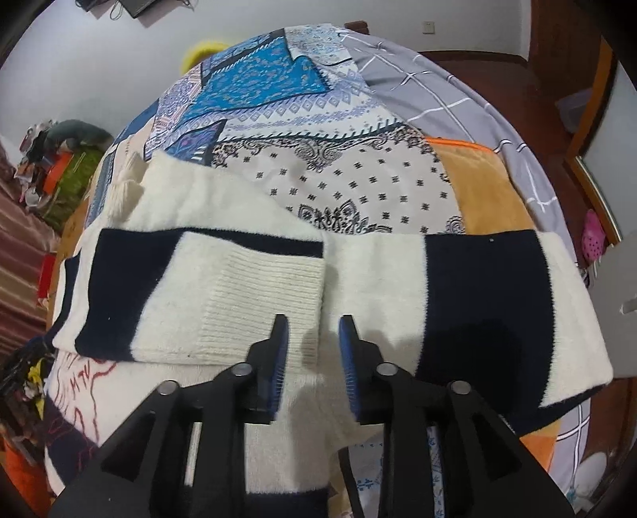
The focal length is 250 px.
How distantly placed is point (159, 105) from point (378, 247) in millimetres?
699

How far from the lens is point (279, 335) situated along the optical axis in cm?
10.2

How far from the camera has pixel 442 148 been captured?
0.682 feet

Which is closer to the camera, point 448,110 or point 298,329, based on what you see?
point 298,329

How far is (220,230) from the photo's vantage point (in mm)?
192

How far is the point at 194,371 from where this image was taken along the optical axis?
129mm

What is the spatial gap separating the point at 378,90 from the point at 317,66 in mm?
101

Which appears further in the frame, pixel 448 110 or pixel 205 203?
pixel 448 110

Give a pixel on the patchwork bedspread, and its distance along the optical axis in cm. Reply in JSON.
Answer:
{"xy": [358, 191], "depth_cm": 20.8}

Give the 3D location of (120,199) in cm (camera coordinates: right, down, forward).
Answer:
(-18.9, -6.4, 18.3)

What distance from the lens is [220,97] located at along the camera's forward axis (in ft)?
1.102

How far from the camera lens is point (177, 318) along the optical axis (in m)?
0.138

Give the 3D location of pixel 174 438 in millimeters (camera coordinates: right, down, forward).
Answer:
(-40, 51, 50)

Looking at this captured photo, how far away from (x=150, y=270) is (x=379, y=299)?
17.2cm

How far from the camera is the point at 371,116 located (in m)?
0.242

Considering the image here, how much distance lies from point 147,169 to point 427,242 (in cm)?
28.7

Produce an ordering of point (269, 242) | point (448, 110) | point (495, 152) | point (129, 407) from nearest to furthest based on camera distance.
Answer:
point (129, 407), point (269, 242), point (495, 152), point (448, 110)

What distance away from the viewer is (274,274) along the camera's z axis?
0.555 ft
